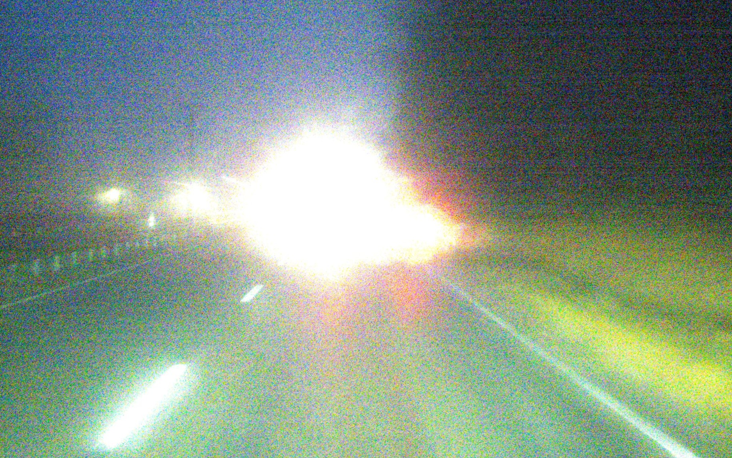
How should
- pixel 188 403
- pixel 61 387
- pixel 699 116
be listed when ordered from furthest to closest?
1. pixel 699 116
2. pixel 61 387
3. pixel 188 403

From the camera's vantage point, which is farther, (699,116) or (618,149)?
(618,149)

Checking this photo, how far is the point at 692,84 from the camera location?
26.2m

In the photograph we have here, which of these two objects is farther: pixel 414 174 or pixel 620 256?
pixel 414 174

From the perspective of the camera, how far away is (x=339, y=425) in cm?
938

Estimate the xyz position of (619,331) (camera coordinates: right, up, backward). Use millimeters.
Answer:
(2398, -956, -12984)

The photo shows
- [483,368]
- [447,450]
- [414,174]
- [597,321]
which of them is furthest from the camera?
[414,174]

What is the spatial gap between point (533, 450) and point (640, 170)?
2475 cm

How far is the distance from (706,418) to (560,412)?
51.9 inches

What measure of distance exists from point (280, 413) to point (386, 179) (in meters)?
19.9

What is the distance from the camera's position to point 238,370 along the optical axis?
11989 mm

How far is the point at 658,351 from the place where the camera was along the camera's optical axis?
1133 centimetres

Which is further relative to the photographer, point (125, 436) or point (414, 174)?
point (414, 174)

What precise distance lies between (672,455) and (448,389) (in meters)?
2.99

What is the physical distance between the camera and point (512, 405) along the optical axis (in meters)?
10.4

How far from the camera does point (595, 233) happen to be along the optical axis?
95.9 feet

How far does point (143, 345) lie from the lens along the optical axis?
14.7m

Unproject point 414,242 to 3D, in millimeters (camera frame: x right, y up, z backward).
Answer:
(1045, -292, -29508)

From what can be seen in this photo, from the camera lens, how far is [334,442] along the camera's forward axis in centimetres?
877

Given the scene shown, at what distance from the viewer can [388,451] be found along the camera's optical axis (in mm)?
8317

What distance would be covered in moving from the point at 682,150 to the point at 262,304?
406 inches

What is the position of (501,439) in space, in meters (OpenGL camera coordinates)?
(0.87, -1.35, -8.90)

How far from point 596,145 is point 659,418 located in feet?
108
